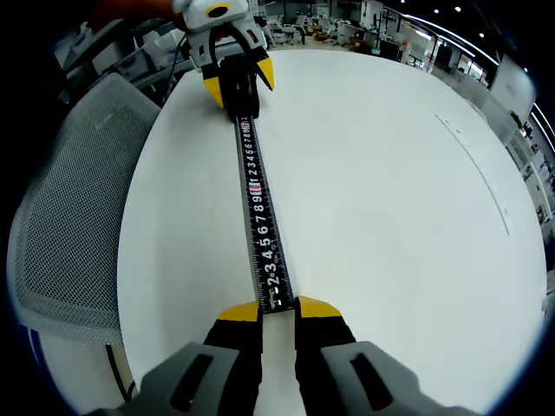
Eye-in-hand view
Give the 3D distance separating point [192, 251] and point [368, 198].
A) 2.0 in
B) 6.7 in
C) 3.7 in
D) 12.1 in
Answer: B
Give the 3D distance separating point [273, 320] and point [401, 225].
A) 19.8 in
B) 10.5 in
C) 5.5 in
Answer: C
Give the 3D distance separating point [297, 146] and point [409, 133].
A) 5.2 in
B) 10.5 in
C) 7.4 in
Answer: C
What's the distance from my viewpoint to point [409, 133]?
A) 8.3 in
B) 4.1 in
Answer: A
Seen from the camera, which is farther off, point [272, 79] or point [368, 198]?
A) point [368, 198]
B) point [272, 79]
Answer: B
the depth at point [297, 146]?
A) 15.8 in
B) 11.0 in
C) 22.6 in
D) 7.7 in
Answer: D
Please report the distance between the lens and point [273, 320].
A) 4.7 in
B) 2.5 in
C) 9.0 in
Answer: A
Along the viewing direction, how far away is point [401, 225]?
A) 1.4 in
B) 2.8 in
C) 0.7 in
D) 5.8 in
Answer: D
